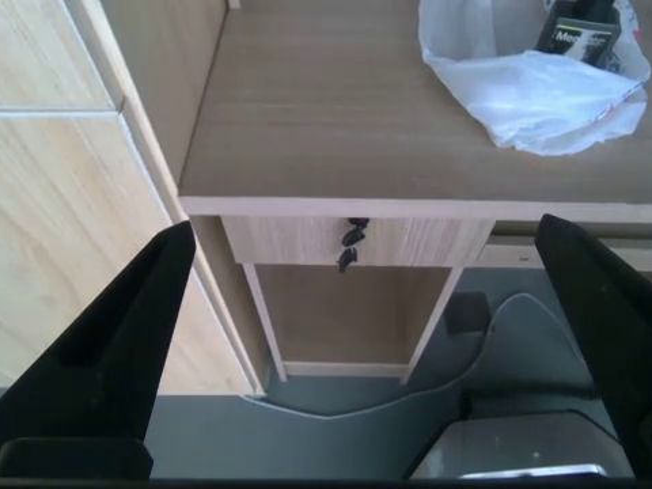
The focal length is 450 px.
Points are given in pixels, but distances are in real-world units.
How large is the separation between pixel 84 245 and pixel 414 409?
2.510ft

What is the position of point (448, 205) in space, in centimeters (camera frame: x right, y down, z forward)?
(11.2, -3.5, 41.8)

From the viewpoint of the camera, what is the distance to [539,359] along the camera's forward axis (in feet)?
3.397

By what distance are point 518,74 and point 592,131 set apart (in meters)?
0.089

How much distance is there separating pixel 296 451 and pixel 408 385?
0.280 m

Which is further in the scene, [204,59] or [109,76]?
[204,59]

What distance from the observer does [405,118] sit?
47.4 centimetres

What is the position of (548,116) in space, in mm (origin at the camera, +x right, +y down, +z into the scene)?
(201, -116, 415)

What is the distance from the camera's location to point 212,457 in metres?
0.929

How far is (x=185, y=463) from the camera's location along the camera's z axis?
92.4 cm

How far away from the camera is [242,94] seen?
49.5 centimetres

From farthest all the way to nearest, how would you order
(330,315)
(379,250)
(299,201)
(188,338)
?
(330,315) > (188,338) > (379,250) > (299,201)

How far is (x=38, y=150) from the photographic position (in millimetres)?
348

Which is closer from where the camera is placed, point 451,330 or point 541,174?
point 541,174

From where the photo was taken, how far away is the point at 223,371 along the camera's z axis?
0.788 meters

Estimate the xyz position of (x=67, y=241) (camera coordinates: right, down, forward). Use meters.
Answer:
(-0.263, -0.003, 0.453)

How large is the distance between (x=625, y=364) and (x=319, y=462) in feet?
3.071

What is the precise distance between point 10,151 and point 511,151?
441 mm

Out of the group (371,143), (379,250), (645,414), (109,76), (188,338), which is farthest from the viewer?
(188,338)

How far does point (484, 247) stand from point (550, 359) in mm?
678

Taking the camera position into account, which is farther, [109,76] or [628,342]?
[109,76]

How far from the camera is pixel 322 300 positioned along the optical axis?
3.235ft

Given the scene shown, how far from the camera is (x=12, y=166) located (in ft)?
1.191
